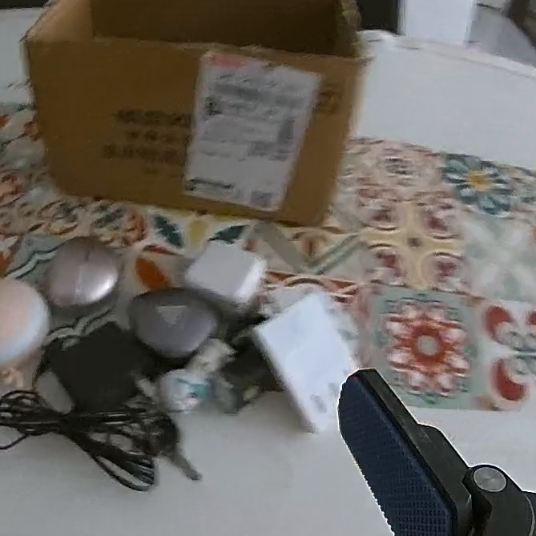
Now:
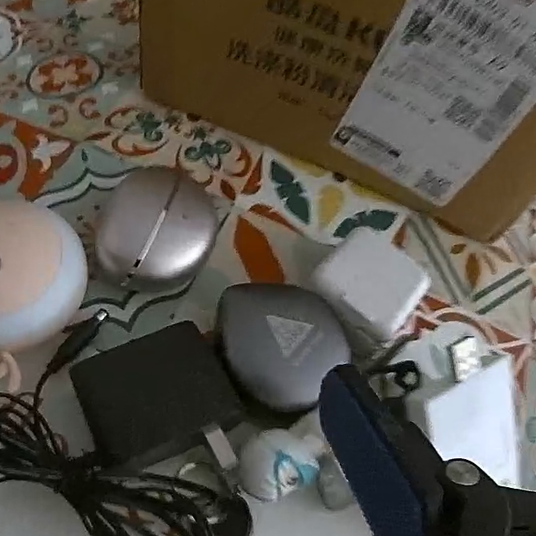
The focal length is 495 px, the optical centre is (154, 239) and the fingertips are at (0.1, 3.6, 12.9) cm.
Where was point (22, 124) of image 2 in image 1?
out of view
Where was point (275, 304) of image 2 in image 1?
[160, 300]
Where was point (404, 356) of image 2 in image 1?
[258, 313]
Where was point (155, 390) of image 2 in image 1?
[99, 362]
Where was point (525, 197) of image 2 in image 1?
[328, 188]
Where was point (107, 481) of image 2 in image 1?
[87, 418]
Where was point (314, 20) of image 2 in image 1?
[148, 121]
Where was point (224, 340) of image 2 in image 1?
[136, 328]
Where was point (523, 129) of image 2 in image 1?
[306, 146]
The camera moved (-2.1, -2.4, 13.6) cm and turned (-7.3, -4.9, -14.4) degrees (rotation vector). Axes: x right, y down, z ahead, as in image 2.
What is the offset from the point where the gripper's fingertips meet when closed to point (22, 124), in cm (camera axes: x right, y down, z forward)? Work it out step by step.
In image 1: out of view, so can't triangulate
Depth ≈ 28.7 cm
Right of the camera ≈ -8.0 cm
Down from the camera ≈ -7.0 cm
Offset = (right, down, depth) − fingertips = (-8.0, -7.0, 28.7) − (0.1, 3.6, 12.9) = (-8.1, -10.6, 15.8) cm
Between the fingers? no
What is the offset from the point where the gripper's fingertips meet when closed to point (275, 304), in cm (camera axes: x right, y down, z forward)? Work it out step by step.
In image 1: (160, 300)
Lens distortion: small
Without the rotation = (160, 300) rotated by (7.3, 4.9, 14.4) degrees = (194, 242)
Disparity in x = 194 − 275 = -81 px
Pixels from centre = 194 − 154 = 40 px
Depth = (focal length × move right − pixels from centre × move ahead) ÷ disparity = (495 × (-2.1) − 40 × 13.6) ÷ (-81) = (-1039.5 − 544) ÷ (-81) = -1583.5 ÷ (-81) = 19.5 cm
Right of the camera = (x − centre x) × depth ÷ focal length = (275 − 154) × 19.5 ÷ 495 = 4.8 cm
Down from the camera = (y − centre y) × depth ÷ focal length = (304 − 239) × 19.5 ÷ 495 = 2.6 cm
Offset = (right, down, depth) − fingertips = (4.8, 2.6, 19.5) − (0.1, 3.6, 12.9) = (4.7, -1.0, 6.6) cm
Between the fingers? no
